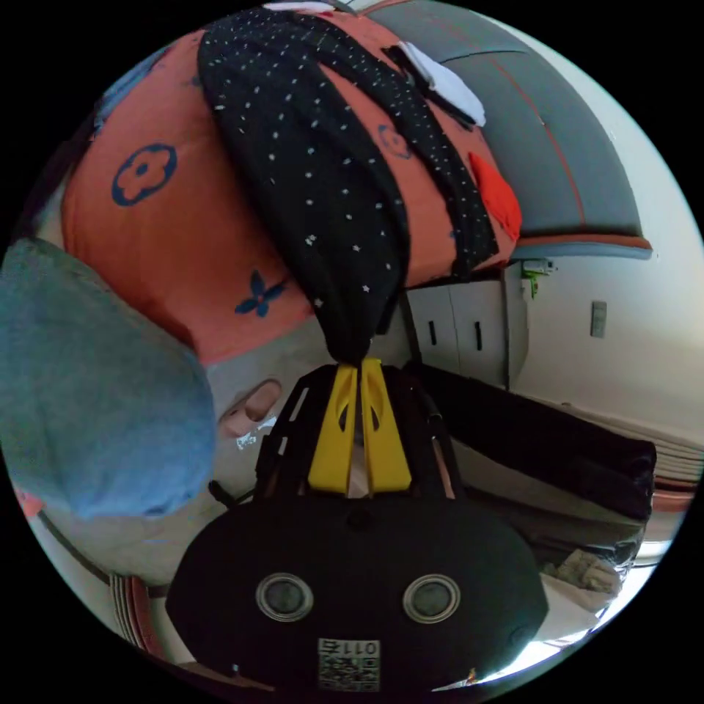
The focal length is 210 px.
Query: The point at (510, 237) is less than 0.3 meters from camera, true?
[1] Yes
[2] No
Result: [2] No
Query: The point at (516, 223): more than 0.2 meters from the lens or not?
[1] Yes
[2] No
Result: [1] Yes
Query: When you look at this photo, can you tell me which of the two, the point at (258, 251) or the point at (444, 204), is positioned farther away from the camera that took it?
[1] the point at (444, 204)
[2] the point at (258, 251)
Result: [1] the point at (444, 204)
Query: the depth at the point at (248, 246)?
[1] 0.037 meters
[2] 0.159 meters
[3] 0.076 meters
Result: [2] 0.159 meters
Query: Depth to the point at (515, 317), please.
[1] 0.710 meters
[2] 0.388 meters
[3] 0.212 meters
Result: [1] 0.710 meters
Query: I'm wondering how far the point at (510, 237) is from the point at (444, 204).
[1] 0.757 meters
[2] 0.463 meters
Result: [2] 0.463 meters
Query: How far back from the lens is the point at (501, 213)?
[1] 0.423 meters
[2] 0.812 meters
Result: [1] 0.423 meters
